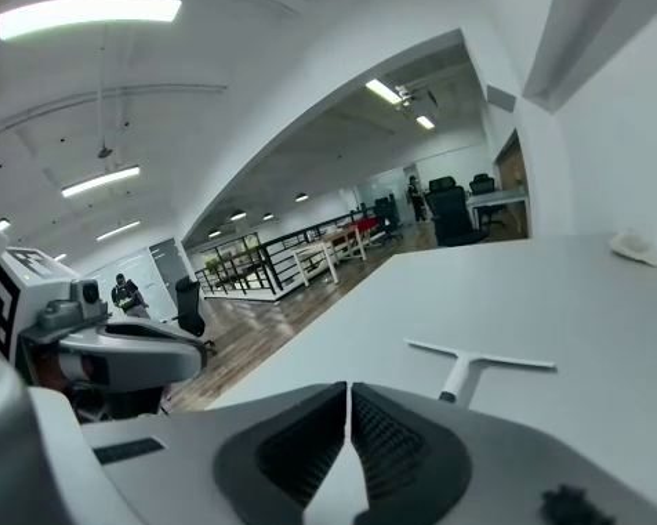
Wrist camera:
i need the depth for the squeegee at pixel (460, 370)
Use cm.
Estimated at 22cm.

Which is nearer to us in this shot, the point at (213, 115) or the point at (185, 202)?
That's the point at (213, 115).

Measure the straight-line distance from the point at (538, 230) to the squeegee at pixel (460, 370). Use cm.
Straight line: 157cm.

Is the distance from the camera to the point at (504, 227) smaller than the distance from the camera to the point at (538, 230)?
No.

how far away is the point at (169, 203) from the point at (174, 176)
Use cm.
It comes to 133cm.

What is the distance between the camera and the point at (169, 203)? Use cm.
Looks like 521cm.

